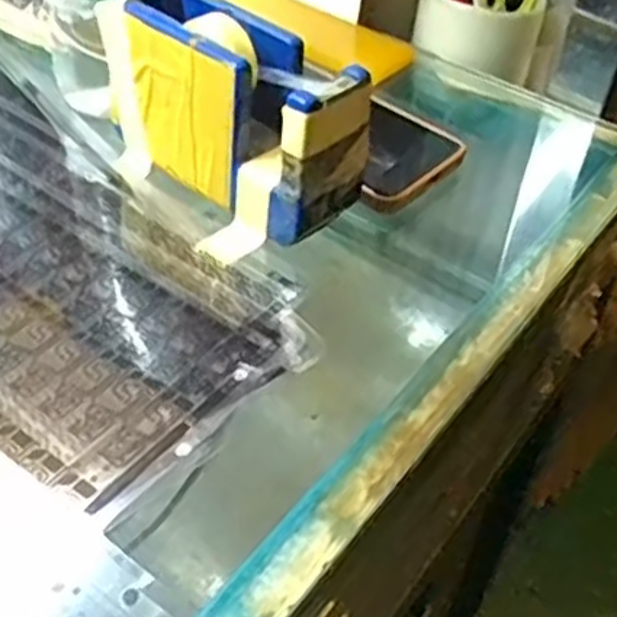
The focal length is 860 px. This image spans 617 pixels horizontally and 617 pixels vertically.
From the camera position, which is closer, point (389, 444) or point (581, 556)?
point (389, 444)

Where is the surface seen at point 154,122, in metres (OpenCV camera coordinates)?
(-0.076, -0.092, 0.423)

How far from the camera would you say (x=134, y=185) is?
1.412 feet

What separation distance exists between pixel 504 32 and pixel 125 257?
0.31 meters

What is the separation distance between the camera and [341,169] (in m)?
0.39

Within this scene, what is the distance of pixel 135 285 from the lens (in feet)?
1.22

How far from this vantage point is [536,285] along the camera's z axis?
0.40 metres

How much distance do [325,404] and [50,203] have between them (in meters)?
0.23

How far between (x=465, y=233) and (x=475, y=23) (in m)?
0.19

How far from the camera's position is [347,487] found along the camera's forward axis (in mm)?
316

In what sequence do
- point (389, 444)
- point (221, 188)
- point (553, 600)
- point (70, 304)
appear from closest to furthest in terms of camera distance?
point (389, 444), point (70, 304), point (221, 188), point (553, 600)

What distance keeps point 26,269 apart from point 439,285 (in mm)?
348

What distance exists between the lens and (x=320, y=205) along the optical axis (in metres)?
0.40

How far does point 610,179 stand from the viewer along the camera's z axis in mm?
470

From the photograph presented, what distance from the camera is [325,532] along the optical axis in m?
0.30

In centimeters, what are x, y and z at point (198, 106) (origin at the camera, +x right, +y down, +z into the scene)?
(-5.1, -9.4, 39.5)

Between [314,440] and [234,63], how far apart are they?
10.23 inches

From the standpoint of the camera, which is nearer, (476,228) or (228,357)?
(228,357)

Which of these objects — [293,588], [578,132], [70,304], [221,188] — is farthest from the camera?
[578,132]

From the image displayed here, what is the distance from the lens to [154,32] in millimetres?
391

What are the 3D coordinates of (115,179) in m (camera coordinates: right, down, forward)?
(-0.097, -0.065, 0.432)

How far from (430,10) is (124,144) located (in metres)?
0.24

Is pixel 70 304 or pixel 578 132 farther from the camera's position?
pixel 578 132
